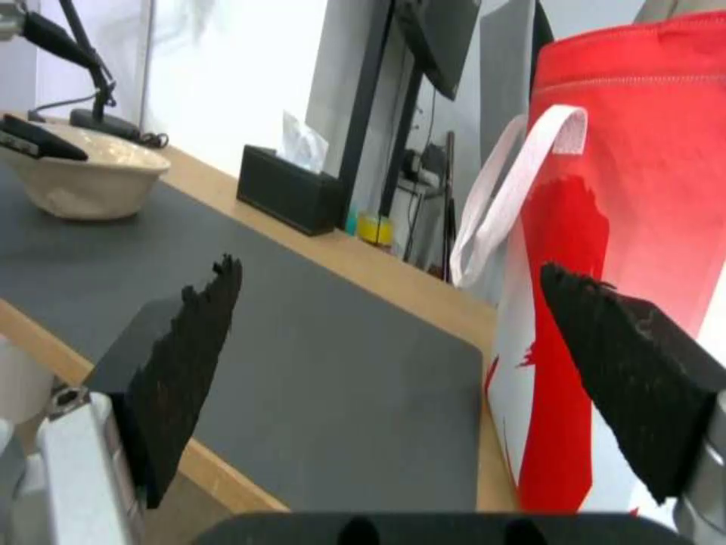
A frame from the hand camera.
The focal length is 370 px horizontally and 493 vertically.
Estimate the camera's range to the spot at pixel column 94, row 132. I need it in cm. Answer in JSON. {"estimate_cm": 56.5}
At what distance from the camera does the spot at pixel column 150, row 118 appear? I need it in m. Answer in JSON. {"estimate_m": 1.106}
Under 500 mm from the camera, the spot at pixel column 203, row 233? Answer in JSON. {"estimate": false}
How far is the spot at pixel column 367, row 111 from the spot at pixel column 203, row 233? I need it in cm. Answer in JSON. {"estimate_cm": 59.2}
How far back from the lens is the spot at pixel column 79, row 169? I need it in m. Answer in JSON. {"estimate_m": 0.458}
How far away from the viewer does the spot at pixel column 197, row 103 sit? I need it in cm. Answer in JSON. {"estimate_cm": 103.6}
